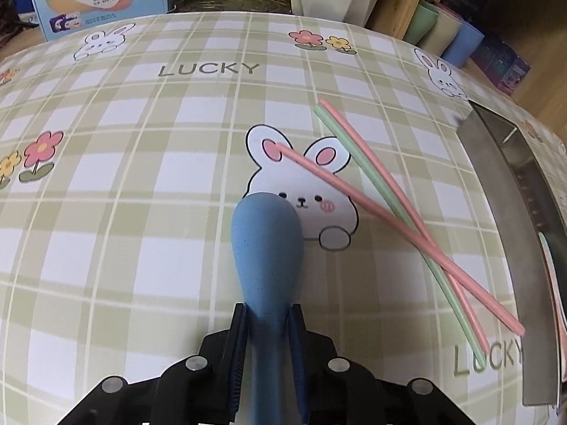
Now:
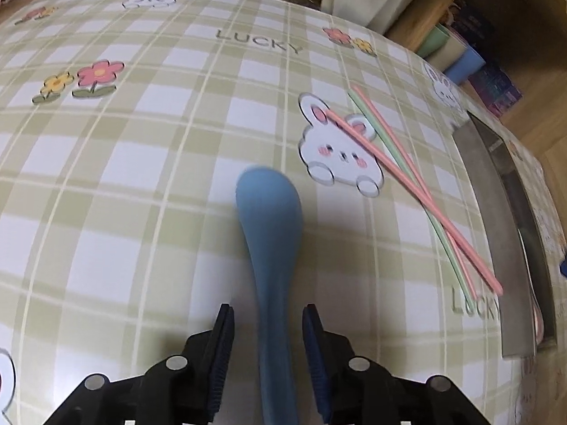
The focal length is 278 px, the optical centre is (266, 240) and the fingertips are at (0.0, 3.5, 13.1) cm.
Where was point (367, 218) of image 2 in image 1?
[331, 282]
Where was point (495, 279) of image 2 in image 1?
[515, 317]
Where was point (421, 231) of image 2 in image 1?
[413, 282]
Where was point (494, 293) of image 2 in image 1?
[514, 333]
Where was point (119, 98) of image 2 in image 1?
[55, 178]
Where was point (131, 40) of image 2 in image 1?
[74, 100]
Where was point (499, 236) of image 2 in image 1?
[520, 261]
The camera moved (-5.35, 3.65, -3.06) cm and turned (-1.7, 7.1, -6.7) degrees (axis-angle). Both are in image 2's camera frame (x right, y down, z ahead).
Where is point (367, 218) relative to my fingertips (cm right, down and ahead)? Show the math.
Match in image 1: (331, 282)
Lens distortion: small
With the camera's turn undone = (331, 282) rotated by (1.7, -7.1, 6.7) degrees = (291, 278)
Parallax in x = 291 - 367 = -76 px
Pixels from centre = 291 - 266 = 25 px
Depth = (focal length * move right - pixels from centre * move ahead) / parallax = (278 * (-5.35) - 25 * (-3.06)) / (-76) = (-1487.3 - (-76.5)) / (-76) = -1410.8 / (-76) = 18.6 cm
Right of the camera: about 7.1 cm
Down from the camera: about -1.6 cm
From the fingertips = (right, down, depth) - fingertips = (7.1, -1.6, 18.6) - (0.0, 3.5, 13.1) = (7.1, -5.1, 5.5) cm
Between the fingers? no
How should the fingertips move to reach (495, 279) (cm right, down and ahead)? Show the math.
Match in image 1: (515, 317)
Lens distortion: noticeable, but triangulation still works here
With the camera's turn undone = (515, 317) rotated by (1.7, -7.1, 6.7) degrees = (448, 325)
Parallax in x = 448 - 495 = -47 px
Pixels from centre = 448 - 266 = 182 px
Depth = (focal length * move right - pixels from centre * move ahead) / parallax = (278 * (-5.35) - 182 * (-3.06)) / (-47) = (-1487.3 - (-556.92)) / (-47) = -930.38 / (-47) = 19.8 cm
Right of the camera: about 22.1 cm
Down from the camera: about 3.8 cm
From the fingertips = (right, down, depth) - fingertips = (22.1, 3.8, 19.8) - (0.0, 3.5, 13.1) = (22.1, 0.3, 6.7) cm
Between the fingers? no
